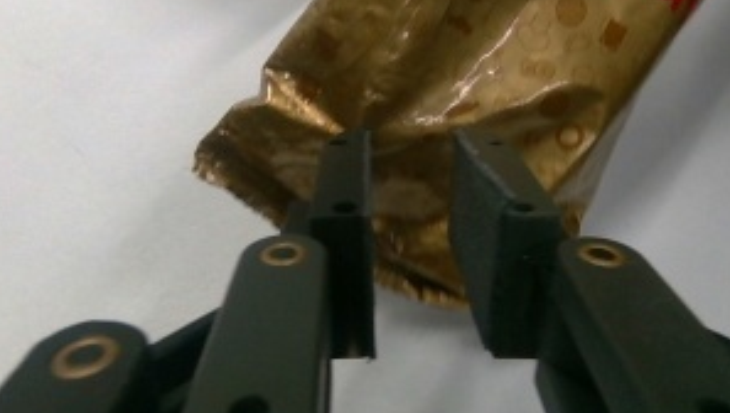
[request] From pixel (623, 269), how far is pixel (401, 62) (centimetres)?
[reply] 6.8cm.
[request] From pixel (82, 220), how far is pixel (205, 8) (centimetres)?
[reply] 9.4cm.
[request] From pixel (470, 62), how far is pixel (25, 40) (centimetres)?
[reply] 16.8cm.
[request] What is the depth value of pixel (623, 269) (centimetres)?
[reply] 7.2cm.
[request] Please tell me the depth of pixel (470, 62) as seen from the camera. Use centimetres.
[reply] 11.8cm.
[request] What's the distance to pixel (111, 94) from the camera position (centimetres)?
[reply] 17.7cm.
